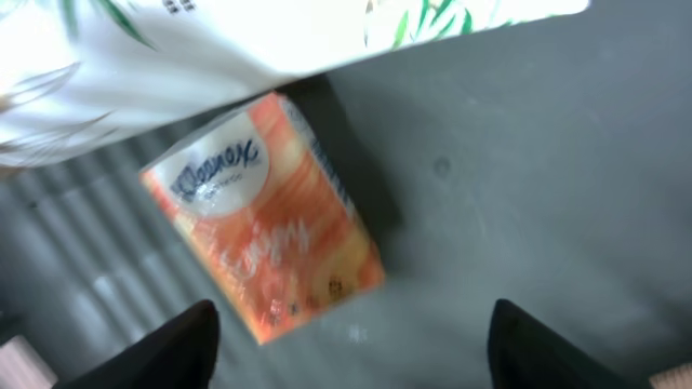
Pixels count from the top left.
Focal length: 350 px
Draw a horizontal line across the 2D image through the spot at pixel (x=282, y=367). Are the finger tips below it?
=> No.
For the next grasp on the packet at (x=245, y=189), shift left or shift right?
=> It's left for the packet at (x=245, y=189).
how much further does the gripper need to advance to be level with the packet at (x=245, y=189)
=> Roughly 2.8 centimetres ahead of the tips.
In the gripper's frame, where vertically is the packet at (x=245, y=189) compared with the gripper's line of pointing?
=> Offset is 2.6 centimetres up.
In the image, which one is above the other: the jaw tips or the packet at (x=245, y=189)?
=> In the image, the packet at (x=245, y=189) is above the jaw tips.
